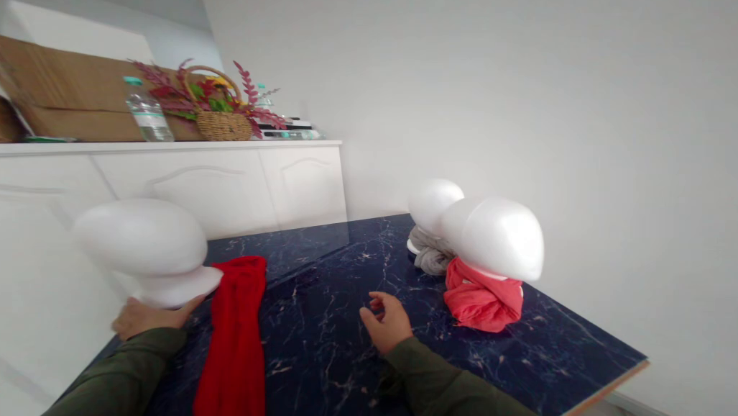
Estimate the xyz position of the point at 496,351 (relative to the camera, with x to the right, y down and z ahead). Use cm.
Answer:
(21.1, 31.1, 35.8)

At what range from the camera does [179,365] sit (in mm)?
391

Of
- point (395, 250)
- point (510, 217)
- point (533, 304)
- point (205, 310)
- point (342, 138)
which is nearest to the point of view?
point (510, 217)

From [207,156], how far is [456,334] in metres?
0.955

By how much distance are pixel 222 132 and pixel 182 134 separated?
5.94 inches

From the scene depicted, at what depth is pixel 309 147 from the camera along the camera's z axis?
1.042m

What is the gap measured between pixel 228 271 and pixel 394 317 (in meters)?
0.462

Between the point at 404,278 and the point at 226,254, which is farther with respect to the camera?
the point at 226,254

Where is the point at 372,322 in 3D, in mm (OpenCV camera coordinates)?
(7, 237, 360)

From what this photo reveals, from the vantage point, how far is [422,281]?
549 mm

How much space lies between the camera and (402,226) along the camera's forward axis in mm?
893

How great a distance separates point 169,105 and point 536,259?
3.692 ft

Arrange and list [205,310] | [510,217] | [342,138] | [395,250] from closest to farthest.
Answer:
[510,217] → [205,310] → [395,250] → [342,138]

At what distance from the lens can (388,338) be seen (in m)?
0.340

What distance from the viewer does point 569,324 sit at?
0.396m

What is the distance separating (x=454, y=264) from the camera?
0.507 meters

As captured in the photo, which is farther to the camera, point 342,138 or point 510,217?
point 342,138

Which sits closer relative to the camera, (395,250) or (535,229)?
(535,229)

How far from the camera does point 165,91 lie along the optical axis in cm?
74.7

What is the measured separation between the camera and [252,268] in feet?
2.045

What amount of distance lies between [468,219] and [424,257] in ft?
0.773

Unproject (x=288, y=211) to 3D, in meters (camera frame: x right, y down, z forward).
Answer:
(-0.363, 0.020, 1.086)

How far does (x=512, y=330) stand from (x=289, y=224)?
0.969 meters
